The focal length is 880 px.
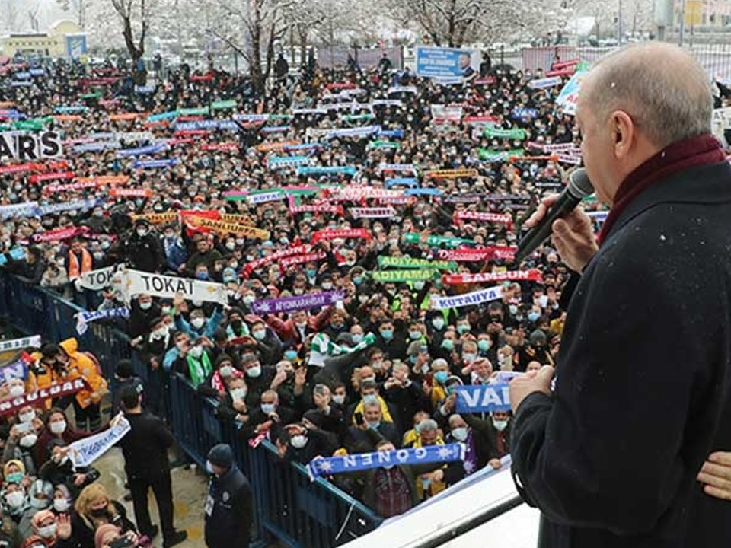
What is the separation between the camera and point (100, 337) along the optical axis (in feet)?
36.6

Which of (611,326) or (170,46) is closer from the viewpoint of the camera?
(611,326)

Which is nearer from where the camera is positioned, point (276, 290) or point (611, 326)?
point (611, 326)

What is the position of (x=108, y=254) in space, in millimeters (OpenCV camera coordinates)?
(-3969, -300, 13806)

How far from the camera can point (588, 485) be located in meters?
1.38

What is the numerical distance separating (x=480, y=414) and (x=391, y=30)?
6036 cm

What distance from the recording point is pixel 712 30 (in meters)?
59.1

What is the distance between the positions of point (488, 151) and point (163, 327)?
1340 cm

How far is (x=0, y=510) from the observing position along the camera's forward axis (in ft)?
21.5

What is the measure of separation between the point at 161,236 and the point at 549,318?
7.13 meters

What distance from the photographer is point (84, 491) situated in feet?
21.4

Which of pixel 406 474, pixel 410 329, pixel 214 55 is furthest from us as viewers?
pixel 214 55

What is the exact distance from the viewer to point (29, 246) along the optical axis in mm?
13797

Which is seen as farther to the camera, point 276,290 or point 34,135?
point 34,135

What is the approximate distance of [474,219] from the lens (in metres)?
15.4

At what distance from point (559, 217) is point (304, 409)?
626 cm

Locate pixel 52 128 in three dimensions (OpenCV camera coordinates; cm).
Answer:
(-940, -438, 2688)

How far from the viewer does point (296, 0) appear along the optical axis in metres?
41.1

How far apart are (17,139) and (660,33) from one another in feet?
50.3

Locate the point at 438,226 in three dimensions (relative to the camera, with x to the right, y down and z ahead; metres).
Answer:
(1.24, -0.81, 15.04)

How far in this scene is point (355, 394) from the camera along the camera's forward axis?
8.52m

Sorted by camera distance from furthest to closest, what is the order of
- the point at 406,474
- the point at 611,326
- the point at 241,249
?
1. the point at 241,249
2. the point at 406,474
3. the point at 611,326

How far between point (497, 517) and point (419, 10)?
131ft
